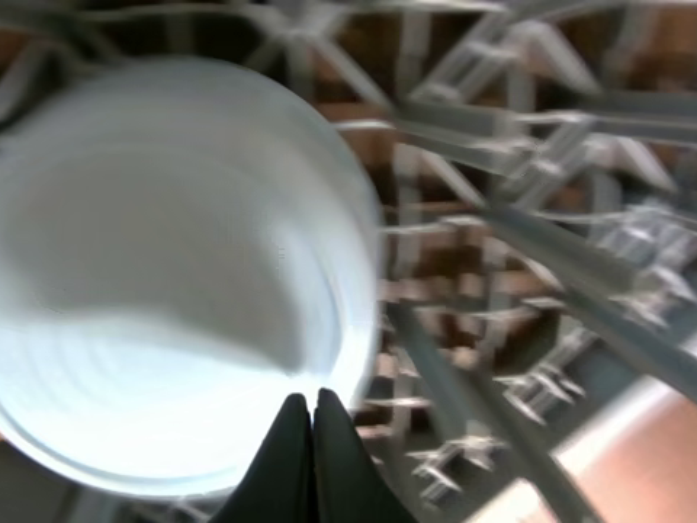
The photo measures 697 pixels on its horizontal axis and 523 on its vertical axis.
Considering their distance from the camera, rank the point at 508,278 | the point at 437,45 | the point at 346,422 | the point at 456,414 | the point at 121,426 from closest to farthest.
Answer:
1. the point at 346,422
2. the point at 121,426
3. the point at 456,414
4. the point at 437,45
5. the point at 508,278

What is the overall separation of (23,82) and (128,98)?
0.092 meters

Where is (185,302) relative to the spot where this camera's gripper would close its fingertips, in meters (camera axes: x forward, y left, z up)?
(0.001, 0.024, 0.026)

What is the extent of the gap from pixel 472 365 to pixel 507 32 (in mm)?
133

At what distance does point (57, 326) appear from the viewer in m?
0.093

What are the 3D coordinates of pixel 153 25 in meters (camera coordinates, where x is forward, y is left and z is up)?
(0.146, 0.063, 0.077)

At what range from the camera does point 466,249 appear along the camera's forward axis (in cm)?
20.9

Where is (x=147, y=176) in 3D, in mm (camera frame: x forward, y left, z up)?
(88, 39, 17)

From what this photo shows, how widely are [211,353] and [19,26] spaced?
12.2cm

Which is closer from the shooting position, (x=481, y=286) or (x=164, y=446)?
(x=164, y=446)

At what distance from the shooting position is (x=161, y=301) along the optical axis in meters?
0.095

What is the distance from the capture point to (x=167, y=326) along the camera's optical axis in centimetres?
9.6

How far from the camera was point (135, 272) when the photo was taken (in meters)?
0.092

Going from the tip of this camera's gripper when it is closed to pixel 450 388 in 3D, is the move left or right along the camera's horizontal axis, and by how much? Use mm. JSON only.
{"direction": "right", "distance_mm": 39}

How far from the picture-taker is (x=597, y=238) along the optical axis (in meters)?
0.198

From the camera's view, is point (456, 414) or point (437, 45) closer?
point (456, 414)

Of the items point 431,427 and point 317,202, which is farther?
point 431,427

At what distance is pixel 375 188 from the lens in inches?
7.45

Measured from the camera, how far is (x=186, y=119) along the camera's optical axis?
0.089 meters

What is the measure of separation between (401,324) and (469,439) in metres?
0.064

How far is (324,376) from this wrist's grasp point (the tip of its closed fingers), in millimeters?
15

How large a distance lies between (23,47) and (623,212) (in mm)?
228

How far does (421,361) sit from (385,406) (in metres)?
0.083

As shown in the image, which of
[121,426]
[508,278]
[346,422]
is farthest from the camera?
[508,278]

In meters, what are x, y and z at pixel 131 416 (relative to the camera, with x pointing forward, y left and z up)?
(0.102, 0.049, -0.035)

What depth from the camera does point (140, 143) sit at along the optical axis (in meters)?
0.087

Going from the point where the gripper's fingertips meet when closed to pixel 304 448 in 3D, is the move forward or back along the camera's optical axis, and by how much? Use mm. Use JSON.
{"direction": "back", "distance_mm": 23}
